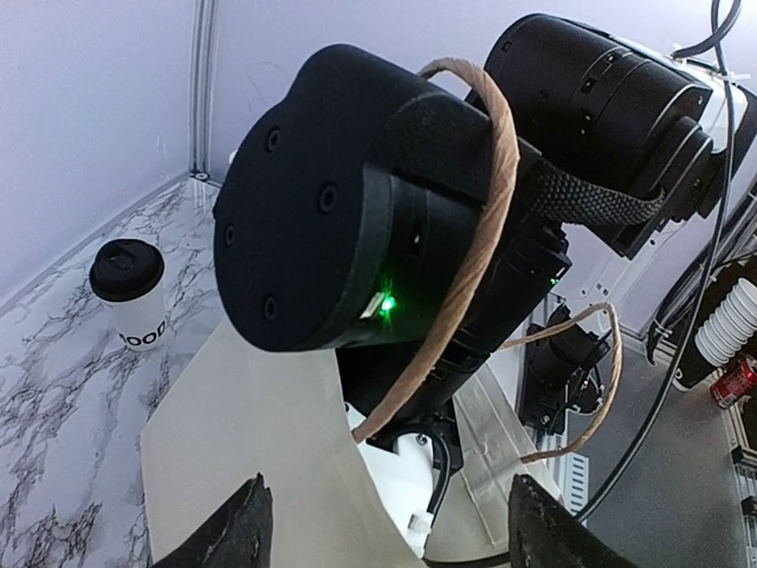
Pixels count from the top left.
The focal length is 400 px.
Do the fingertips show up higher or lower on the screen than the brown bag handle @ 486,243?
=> lower
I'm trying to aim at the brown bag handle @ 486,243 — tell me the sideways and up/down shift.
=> 0.022 meters right, then 0.060 meters up
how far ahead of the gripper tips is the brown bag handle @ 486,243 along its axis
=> 0.022 meters
